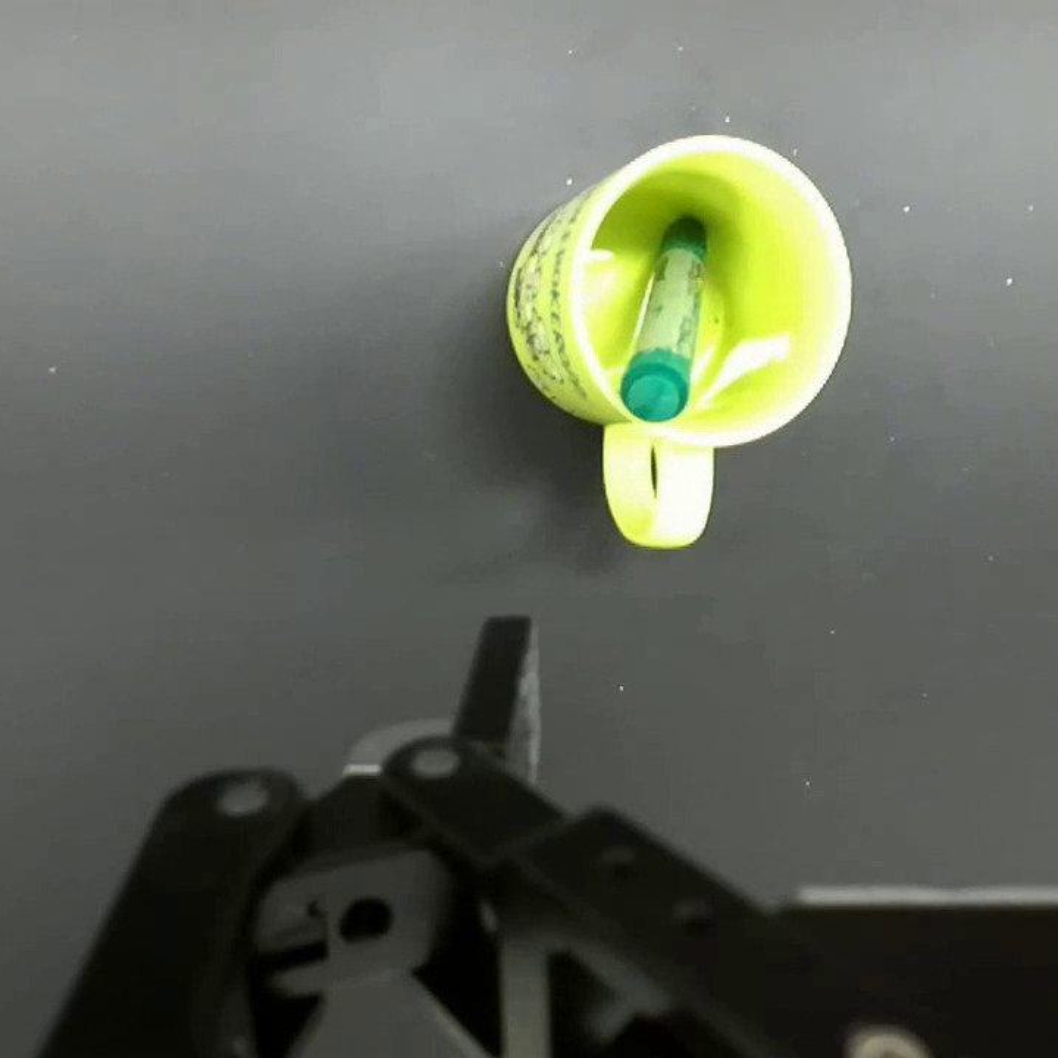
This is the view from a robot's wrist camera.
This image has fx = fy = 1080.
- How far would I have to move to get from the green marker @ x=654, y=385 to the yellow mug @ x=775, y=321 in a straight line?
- 8.2 cm.
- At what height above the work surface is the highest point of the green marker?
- 11.2 cm.
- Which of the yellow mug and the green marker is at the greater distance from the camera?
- The yellow mug.
